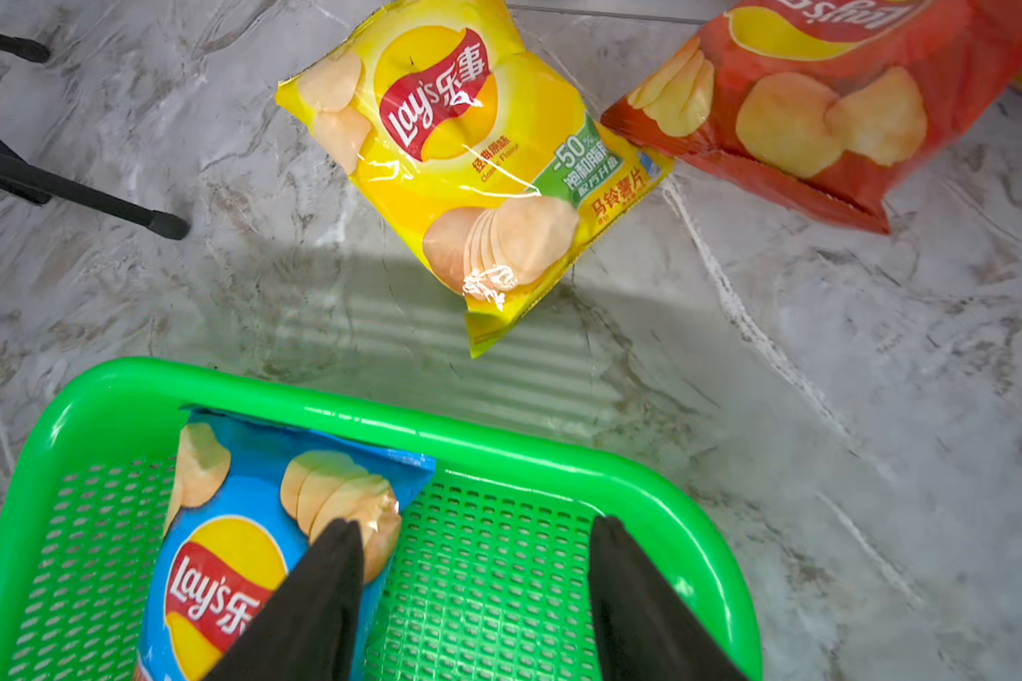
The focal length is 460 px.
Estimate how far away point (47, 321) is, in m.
0.388
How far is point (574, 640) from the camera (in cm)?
26.4
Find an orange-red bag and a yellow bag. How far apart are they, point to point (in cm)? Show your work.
Orange-red bag: at (812, 95), depth ~ 19.9 cm
Yellow bag: at (460, 133), depth ~ 25.9 cm
Offset in the image plane ~ 15.6 cm
Depth offset = 25.9 - 19.9 = 6.0 cm
Distance = sqrt(offset in the image plane**2 + depth offset**2) = sqrt(15.6**2 + 6.0**2) = 16.7 cm
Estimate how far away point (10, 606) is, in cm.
24.2
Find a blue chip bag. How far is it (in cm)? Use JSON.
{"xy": [265, 479], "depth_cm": 24.8}
